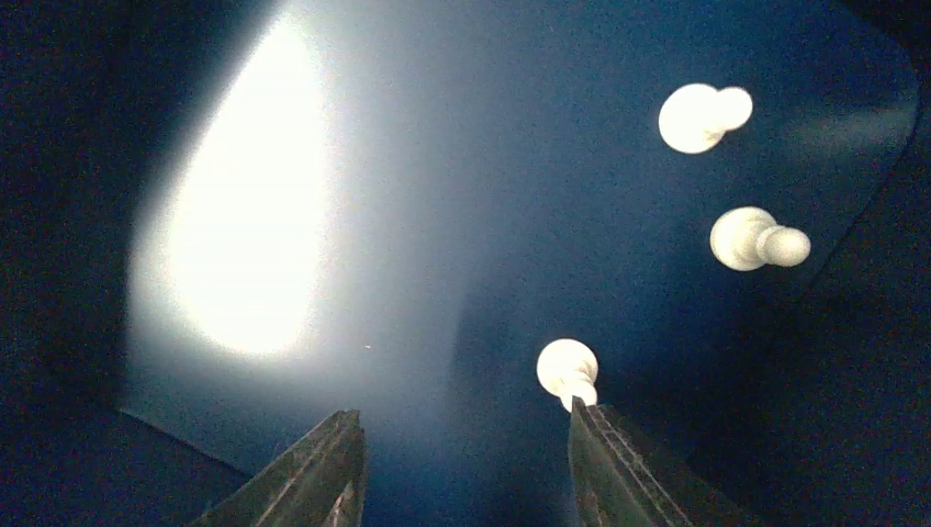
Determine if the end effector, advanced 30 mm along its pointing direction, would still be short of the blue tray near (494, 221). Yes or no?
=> Yes
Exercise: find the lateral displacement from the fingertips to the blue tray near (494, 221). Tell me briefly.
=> Looks like 4 mm to the right.
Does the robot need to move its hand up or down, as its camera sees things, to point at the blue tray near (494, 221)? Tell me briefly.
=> Looks like up.
